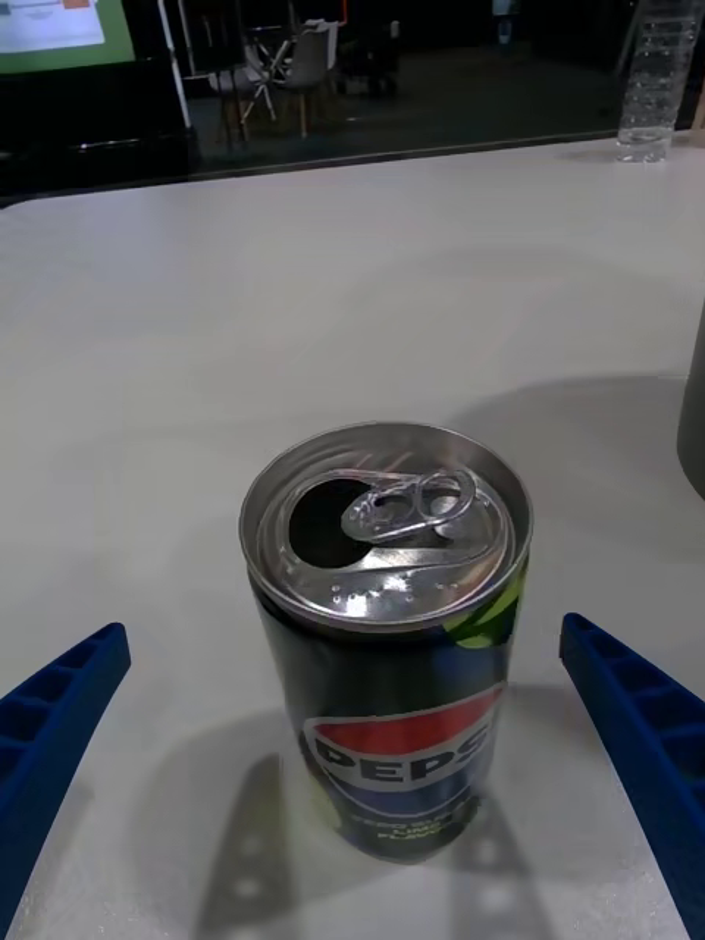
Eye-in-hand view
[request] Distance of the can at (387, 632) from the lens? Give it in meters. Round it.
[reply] Roughly 0.09 meters from the viewpoint.
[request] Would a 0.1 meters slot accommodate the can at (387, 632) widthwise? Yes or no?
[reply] yes
